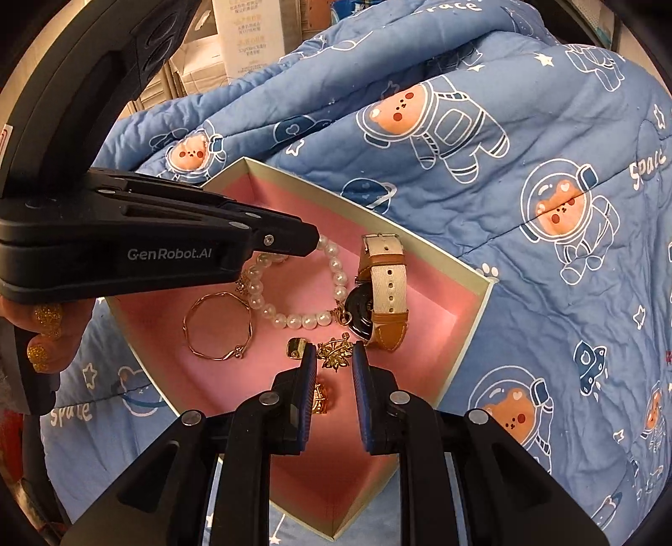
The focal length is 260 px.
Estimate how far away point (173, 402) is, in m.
0.093
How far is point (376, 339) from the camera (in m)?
0.126
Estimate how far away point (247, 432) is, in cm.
6.2
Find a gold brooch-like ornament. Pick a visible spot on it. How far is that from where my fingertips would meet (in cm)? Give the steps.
Where the fingertips would meet: at (337, 354), depth ≈ 12.9 cm
Gold brooch-like ornament: at (334, 351), depth ≈ 13.7 cm
Ahead = object depth − fingertip depth = 13.7 − 12.9 = 0.8 cm
Right of the fingertips ≈ -0.2 cm
Down from the fingertips ≈ 0.1 cm
Total distance = √(ahead² + right² + down²) = √(0.8² + (-0.2)² + 0.1²) = 0.8 cm
